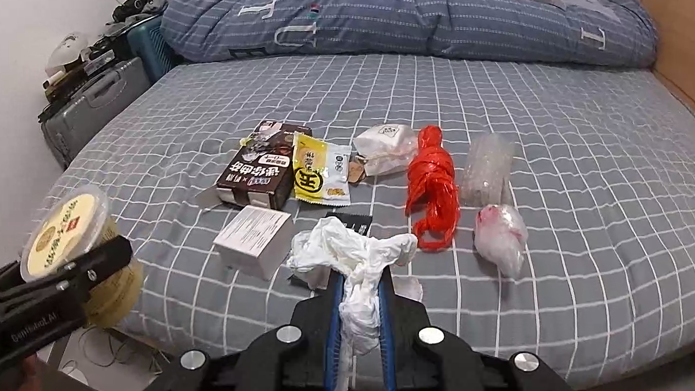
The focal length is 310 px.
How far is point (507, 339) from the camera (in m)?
0.26
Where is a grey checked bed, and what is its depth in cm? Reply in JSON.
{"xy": [581, 224], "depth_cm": 34.9}
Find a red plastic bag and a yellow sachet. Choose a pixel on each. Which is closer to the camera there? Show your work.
Red plastic bag: at (433, 187), depth: about 36.3 cm
Yellow sachet: at (317, 174), depth: about 42.6 cm
Depths: 36.3 < 42.6
Answer: red plastic bag
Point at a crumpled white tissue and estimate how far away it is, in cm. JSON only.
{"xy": [350, 250], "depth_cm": 11.8}
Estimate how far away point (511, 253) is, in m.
0.27
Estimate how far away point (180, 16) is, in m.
0.87
